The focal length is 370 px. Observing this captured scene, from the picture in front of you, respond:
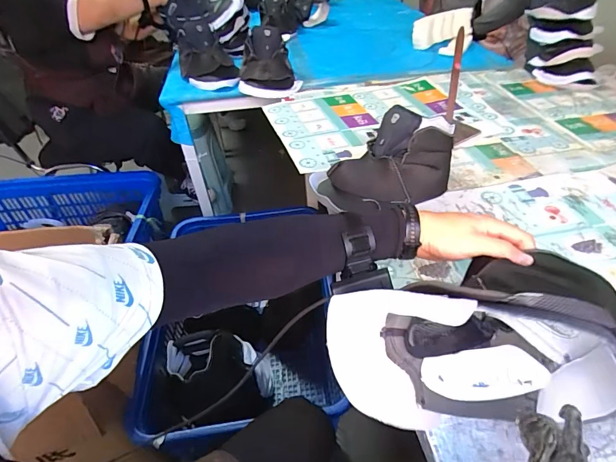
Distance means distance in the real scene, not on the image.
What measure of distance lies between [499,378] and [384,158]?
0.409 m

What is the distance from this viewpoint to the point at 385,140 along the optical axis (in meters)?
0.694

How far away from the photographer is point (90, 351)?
31.2 centimetres

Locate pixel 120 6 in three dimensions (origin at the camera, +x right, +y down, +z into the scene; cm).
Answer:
(-57.8, -69.8, 118.8)

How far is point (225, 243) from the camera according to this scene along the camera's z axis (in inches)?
15.43

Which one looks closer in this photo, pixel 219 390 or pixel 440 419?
pixel 440 419

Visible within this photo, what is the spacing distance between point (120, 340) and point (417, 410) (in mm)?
310

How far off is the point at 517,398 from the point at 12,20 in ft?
6.068

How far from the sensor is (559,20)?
42.76 inches

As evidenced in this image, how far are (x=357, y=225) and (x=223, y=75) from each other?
3.148 feet

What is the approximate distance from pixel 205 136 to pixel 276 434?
1.464 meters

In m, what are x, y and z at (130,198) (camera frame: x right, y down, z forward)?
(-0.693, -0.129, 1.503)

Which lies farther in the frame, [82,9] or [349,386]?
[82,9]

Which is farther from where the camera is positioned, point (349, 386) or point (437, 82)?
point (437, 82)

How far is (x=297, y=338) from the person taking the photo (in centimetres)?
130.2

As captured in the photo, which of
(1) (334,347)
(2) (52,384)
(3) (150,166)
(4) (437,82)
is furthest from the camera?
(3) (150,166)

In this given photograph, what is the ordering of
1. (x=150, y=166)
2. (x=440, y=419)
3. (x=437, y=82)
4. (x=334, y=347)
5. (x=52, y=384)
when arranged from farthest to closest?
(x=150, y=166)
(x=437, y=82)
(x=440, y=419)
(x=334, y=347)
(x=52, y=384)

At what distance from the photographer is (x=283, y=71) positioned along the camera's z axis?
47.55 inches

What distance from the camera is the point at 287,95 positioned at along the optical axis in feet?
3.763

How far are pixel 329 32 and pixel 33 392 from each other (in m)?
1.779

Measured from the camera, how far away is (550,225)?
2.104ft

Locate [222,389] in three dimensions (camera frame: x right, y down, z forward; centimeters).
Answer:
(-22.9, 43.1, 102.7)

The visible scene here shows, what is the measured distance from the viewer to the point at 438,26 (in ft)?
4.990
